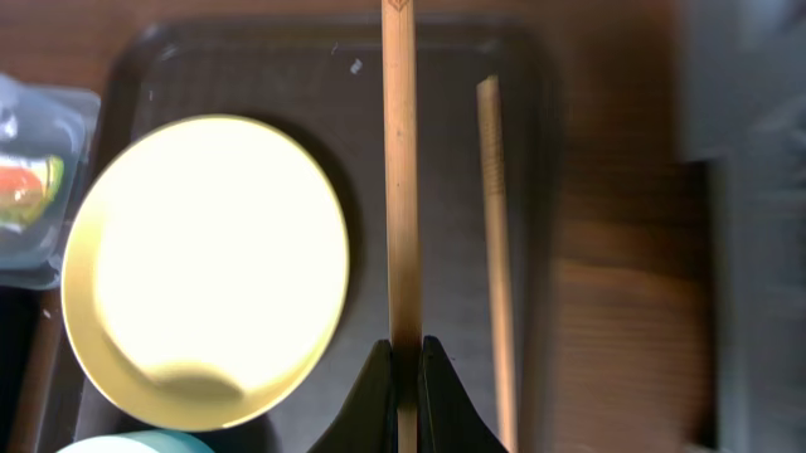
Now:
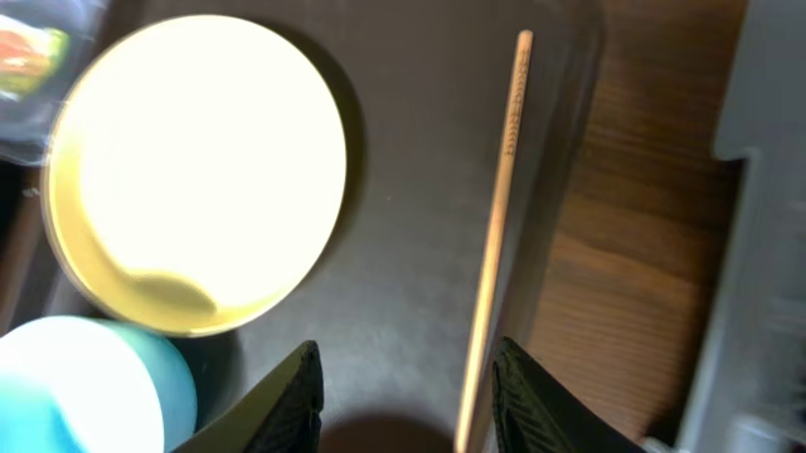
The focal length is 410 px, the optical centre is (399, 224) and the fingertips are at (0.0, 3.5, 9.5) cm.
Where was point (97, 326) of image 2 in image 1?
[129, 439]
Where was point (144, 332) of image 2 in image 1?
[174, 437]
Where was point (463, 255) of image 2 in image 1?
[473, 297]
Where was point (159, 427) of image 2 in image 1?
out of view
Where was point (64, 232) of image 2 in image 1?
[83, 348]
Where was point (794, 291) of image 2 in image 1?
[790, 274]
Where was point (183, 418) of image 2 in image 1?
out of view
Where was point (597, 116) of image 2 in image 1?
[569, 143]
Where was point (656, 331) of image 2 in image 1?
[669, 335]
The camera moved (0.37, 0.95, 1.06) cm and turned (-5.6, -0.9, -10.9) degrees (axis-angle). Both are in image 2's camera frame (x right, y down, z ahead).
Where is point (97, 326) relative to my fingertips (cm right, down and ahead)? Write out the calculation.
Same point in image 1: (129, 439)
Lens distortion: small
With the camera's turn undone = (129, 439) rotated by (5.6, 0.9, 10.9) degrees = (118, 338)
Disparity in x = 118 - 97 = 21 px
Pixels from centre = 118 - 399 = -281 px
Depth = (focal length × move right - pixels from centre × move ahead) / disparity = (410 × 0.37 - (-281) × 1.06) / 21 = (151.7 - (-297.86)) / 21 = 449.56 / 21 = 21.4 cm
Right of the camera ≈ -16.0 cm
Down from the camera ≈ 5.4 cm
Offset = (right, down, depth) - fingertips = (-16.0, 5.4, 21.4) - (0.0, 3.5, 9.5) = (-16.0, 1.9, 11.9) cm
Between the fingers? no
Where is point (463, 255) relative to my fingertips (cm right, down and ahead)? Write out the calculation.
Same point in image 1: (473, 297)
Lens distortion: small
With the camera's turn undone = (473, 297) rotated by (5.6, 0.9, 10.9) degrees = (467, 270)
Disparity in y = 270 - 255 = 15 px
Pixels from centre = 270 - 224 = 46 px
Depth = (focal length × move down - pixels from centre × move ahead) / disparity = (410 × 0.95 - 46 × 1.06) / 15 = (389.5 - 48.76) / 15 = 340.74 / 15 = 22.7 cm
Right of the camera = (x - centre x) × depth / focal length = (463 - 399) × 22.7 / 410 = 3.5 cm
Down from the camera = (y - centre y) × depth / focal length = (255 - 224) × 22.7 / 410 = 1.7 cm
Offset = (right, down, depth) - fingertips = (3.5, 1.7, 22.7) - (0.0, 3.5, 9.5) = (3.5, -1.8, 13.2) cm
Between the fingers? no
